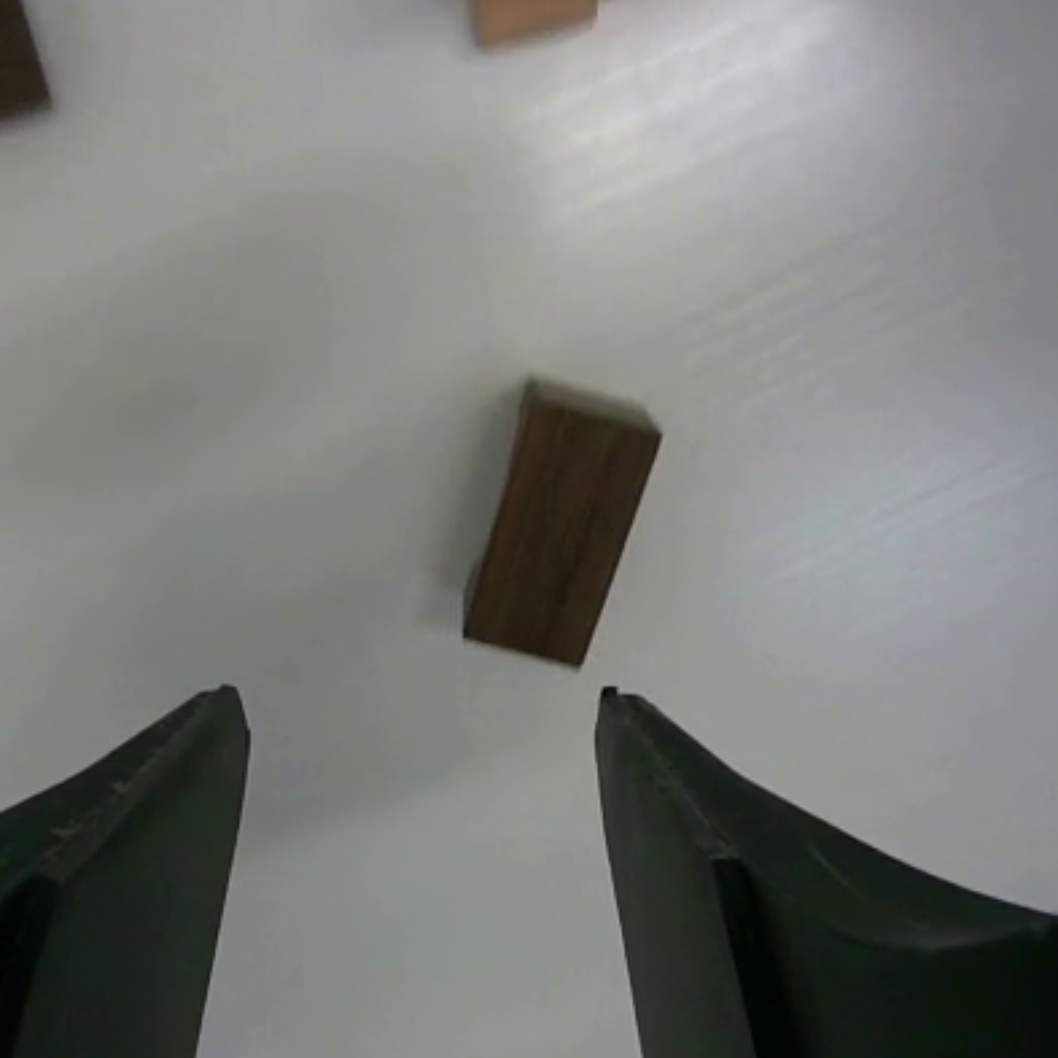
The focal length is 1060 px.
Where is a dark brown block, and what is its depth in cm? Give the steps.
Location: (588, 445)
Edge pixels: (498, 507), (622, 542)
Apparent size = √((622 - 498)² + (542 - 507)²) = 129 px
Actual size ≈ 2.9 cm
Depth = focal length × actual size / apparent size = 1060 × 2.9 / 129 = 23.8 cm
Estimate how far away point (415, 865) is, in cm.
30.0
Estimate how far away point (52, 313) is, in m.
0.25
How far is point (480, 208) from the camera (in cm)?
24.1
